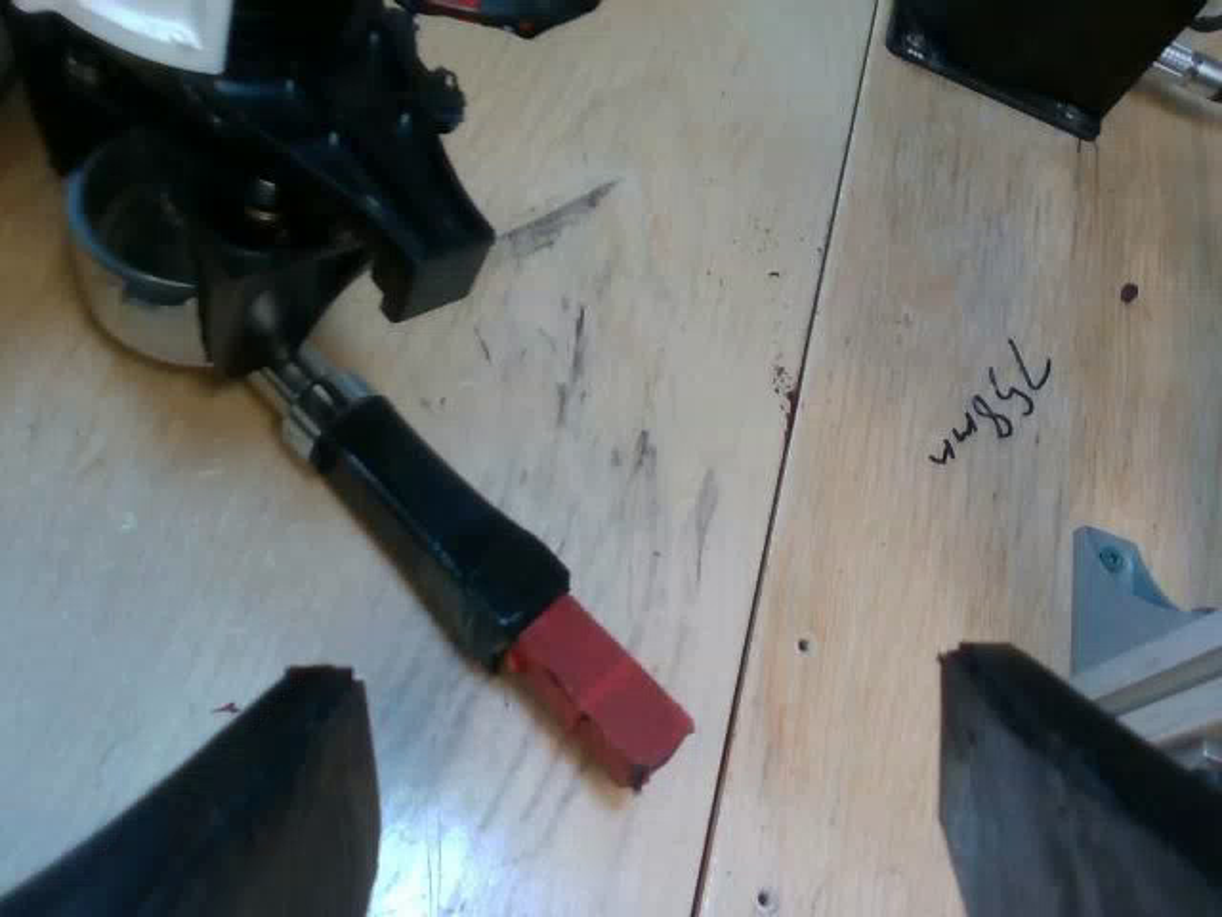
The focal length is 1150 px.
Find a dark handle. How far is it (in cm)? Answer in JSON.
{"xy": [485, 577], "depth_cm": 28.0}
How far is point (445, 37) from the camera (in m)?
0.39
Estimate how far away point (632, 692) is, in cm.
28.5
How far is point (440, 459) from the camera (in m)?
0.30
